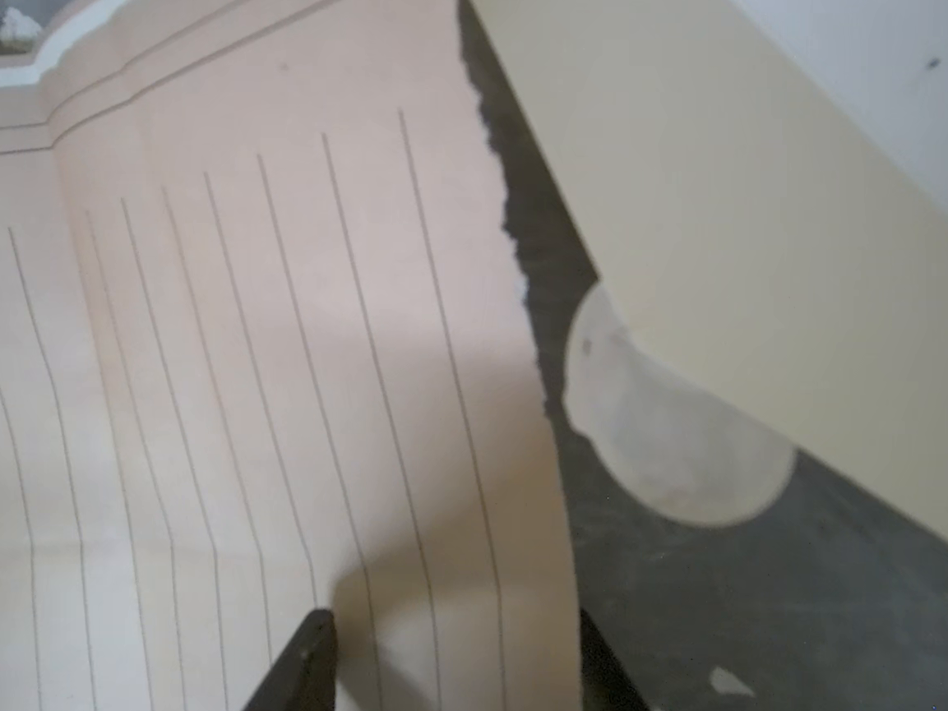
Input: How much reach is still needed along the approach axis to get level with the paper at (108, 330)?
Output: Approximately 3.0 centimetres.
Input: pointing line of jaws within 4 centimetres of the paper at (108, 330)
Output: No.
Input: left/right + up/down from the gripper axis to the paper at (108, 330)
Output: Left by 6.3 centimetres, then up by 4.0 centimetres.
